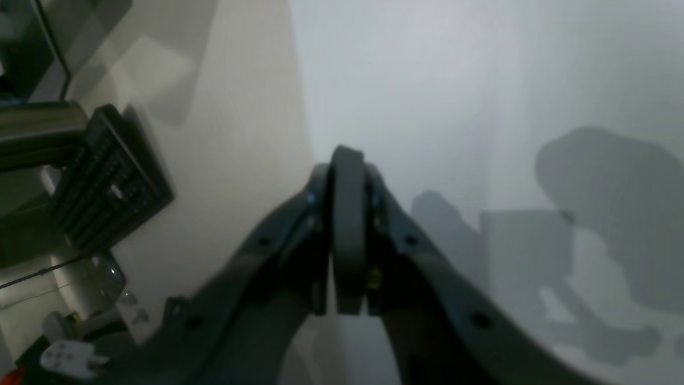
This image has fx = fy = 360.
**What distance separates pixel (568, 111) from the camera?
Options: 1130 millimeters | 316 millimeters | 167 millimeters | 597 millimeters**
167 millimeters

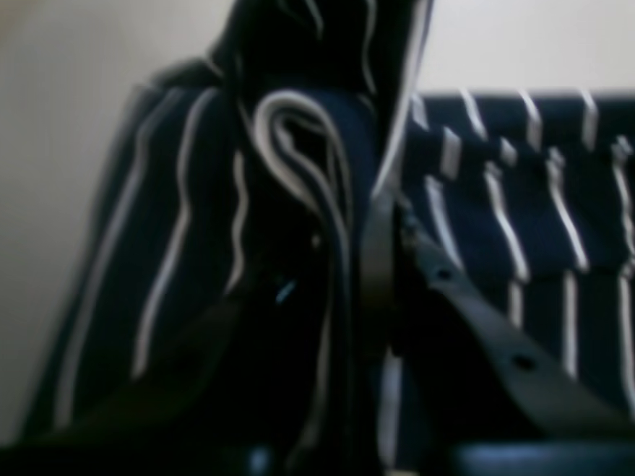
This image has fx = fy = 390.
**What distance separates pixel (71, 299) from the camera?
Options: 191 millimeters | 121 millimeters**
191 millimeters

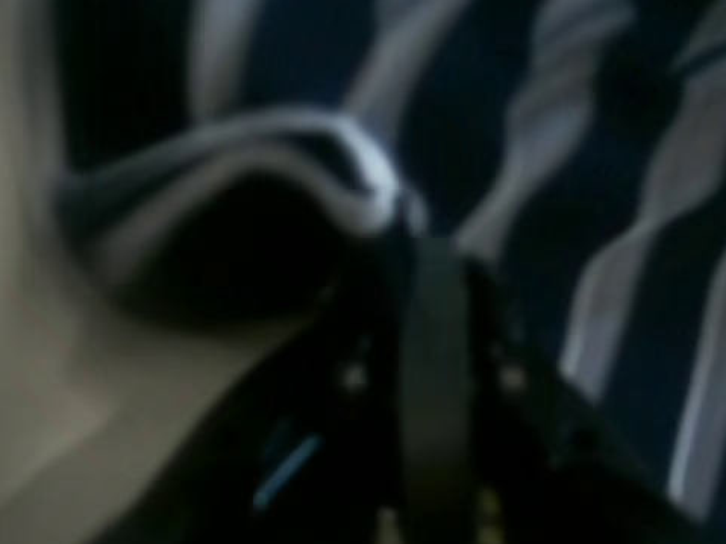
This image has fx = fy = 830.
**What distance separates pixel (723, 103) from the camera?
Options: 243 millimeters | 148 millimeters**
148 millimeters

